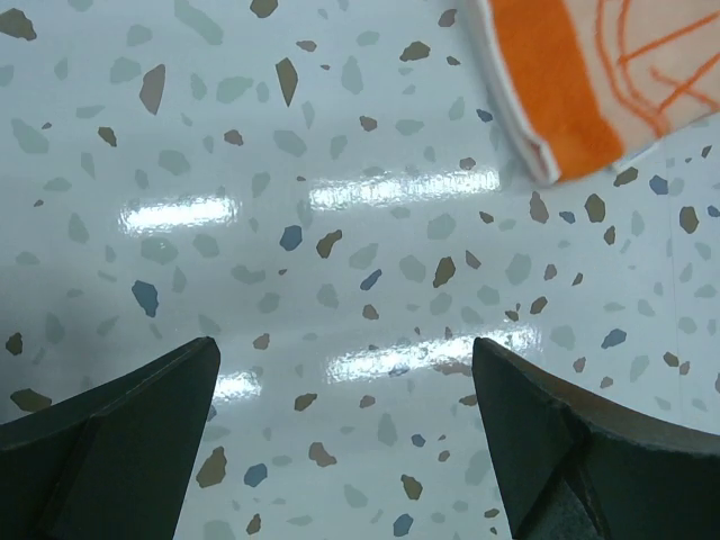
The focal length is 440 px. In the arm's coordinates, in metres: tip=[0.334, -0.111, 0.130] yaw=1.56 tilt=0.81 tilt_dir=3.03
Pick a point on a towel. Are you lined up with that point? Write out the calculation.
Towel: at (593, 79)
Where the gripper would land if it went straight down: (328, 307)
Gap right in the image ≈ 0.152 m
Gap up in the image ≈ 0.136 m
Image right, in the arm's axes = (cos(yaw), sin(yaw)) = (cos(1.56), sin(1.56)) = (0.011, 1.000)
Image up, in the arm's axes = (-sin(yaw), cos(yaw)) = (-1.000, 0.011)
Move = gap right * image right + gap up * image up = 0.152 * (0.011, 1.000) + 0.136 * (-1.000, 0.011) = (-0.134, 0.153) m
New position = tip + move = (0.334, -0.111) + (-0.134, 0.153) = (0.200, 0.042) m
Length of the move = sqrt((-0.134)^2 + 0.153^2) = 0.203 m
Lined up (within 0.02 m)? 0.203 >= 0.02, so no
